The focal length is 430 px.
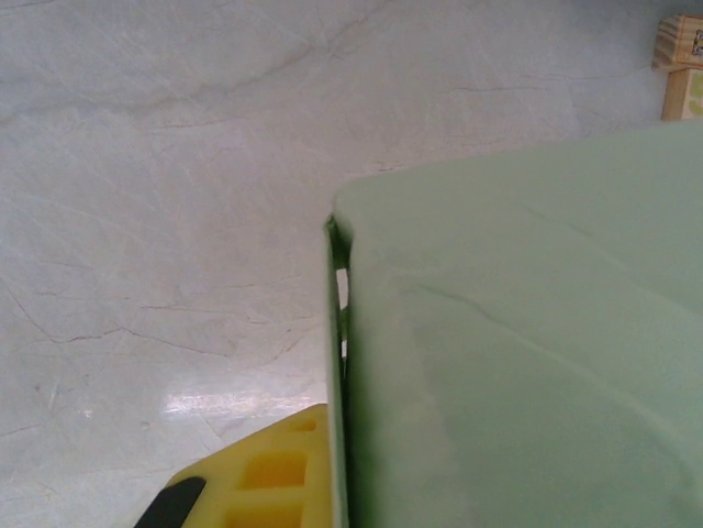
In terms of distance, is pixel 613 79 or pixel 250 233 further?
pixel 613 79

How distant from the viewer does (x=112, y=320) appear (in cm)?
23.6

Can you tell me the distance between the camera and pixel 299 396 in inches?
10.59

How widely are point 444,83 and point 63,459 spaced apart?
309 millimetres

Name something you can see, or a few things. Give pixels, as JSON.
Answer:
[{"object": "green paper box", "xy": [527, 331]}]

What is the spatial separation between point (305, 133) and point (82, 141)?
114 mm

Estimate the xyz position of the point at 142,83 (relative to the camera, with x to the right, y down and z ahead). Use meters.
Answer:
(-0.103, -0.092, 0.217)

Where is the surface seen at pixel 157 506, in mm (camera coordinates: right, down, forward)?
(-25, 32, 56)

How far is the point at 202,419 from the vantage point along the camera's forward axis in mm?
258

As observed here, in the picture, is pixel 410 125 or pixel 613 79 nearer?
pixel 410 125

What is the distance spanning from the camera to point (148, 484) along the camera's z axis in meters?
0.259

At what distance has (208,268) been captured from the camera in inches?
9.53

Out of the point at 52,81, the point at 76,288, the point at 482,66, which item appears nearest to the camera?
the point at 52,81

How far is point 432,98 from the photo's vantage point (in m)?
0.250

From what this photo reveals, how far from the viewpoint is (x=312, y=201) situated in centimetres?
24.7

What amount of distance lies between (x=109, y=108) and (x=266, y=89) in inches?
3.14

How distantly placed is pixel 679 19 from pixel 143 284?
0.353 metres

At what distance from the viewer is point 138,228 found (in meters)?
0.230
